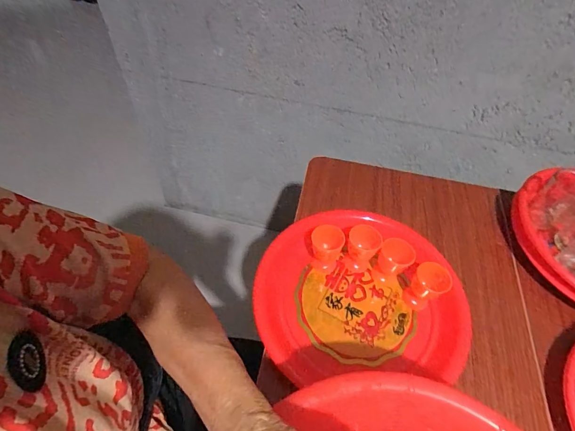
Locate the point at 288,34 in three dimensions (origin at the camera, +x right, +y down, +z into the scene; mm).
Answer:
(3, -353, 695)

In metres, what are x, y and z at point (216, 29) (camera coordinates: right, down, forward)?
(-0.141, -0.371, 0.711)

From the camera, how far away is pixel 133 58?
79.8 cm

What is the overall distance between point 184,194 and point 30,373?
93.7cm

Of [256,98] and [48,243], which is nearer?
[48,243]

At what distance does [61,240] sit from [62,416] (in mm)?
122

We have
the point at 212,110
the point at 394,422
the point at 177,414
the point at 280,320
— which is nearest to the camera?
the point at 394,422

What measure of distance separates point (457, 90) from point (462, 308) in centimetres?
45.6

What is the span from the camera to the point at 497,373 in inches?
16.87

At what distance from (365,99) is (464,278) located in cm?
42.5

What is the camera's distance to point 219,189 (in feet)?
3.57

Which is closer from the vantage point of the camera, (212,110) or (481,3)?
(481,3)

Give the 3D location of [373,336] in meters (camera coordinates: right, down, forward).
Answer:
(0.104, 0.146, 0.432)

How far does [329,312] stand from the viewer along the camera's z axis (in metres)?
0.45

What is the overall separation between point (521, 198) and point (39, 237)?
1.981 ft

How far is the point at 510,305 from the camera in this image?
0.48 meters

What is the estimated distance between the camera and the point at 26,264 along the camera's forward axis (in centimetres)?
23.6

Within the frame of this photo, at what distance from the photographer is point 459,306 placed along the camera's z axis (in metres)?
0.43

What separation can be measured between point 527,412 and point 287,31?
27.71 inches

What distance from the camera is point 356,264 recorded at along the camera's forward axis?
490 millimetres

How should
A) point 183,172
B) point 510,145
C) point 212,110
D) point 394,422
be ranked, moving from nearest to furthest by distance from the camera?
point 394,422, point 510,145, point 212,110, point 183,172

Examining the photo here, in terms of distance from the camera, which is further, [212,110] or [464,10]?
[212,110]

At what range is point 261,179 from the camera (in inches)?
40.07
